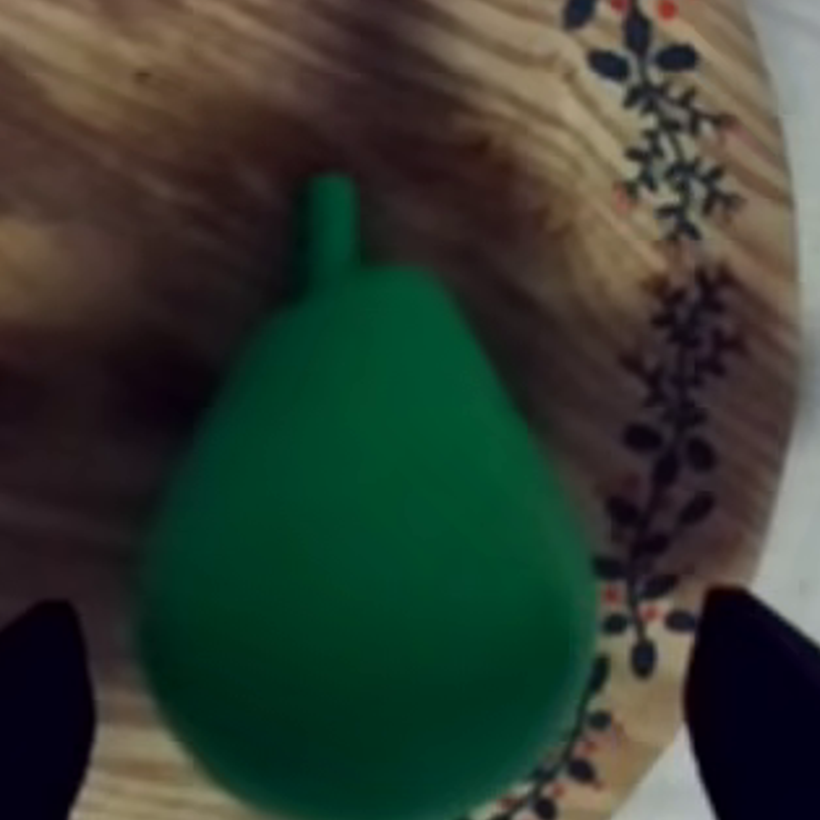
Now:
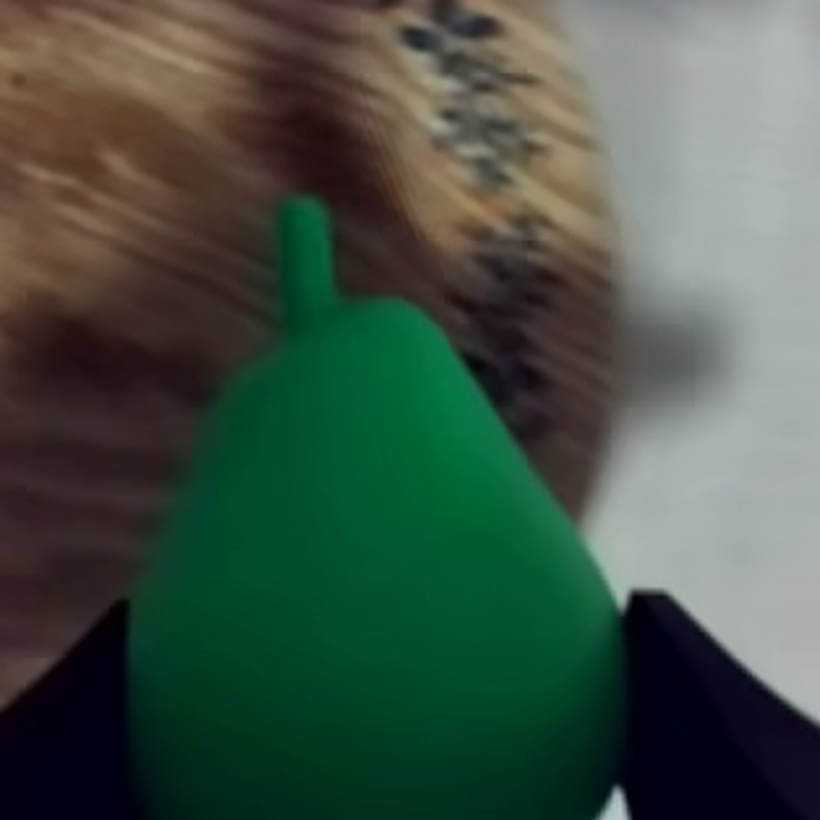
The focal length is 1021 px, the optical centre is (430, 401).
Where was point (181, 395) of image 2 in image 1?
hidden
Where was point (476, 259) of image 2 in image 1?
[660, 323]
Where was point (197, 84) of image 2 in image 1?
[356, 98]
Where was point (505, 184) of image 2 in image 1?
[694, 239]
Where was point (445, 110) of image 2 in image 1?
[634, 150]
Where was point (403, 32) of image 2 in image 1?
[593, 57]
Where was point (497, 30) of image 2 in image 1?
[693, 60]
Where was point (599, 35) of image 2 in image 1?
[794, 73]
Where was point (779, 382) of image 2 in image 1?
out of view
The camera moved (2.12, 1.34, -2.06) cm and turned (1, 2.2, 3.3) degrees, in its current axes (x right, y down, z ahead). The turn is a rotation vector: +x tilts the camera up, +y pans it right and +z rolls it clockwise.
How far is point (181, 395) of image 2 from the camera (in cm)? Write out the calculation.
In image 1: hidden, so can't triangulate
Estimated depth ≈ 18.4 cm
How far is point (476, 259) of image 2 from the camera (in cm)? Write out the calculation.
In image 1: (660, 323)
Lens distortion: small
Without the rotation = (660, 323) rotated by (-1, -2.2, -3.3) degrees = (615, 330)
Disparity in x = 615 − 476 = 139 px
Pixels from centre = 615 − 430 = 185 px
Depth = (focal length × move right − pixels from centre × move ahead) ÷ disparity = (1021 × 2.12 − 185 × (-2.06)) ÷ 139 = (2164.52 − (-381.1)) ÷ 139 = 2545.62 ÷ 139 = 18.3 cm
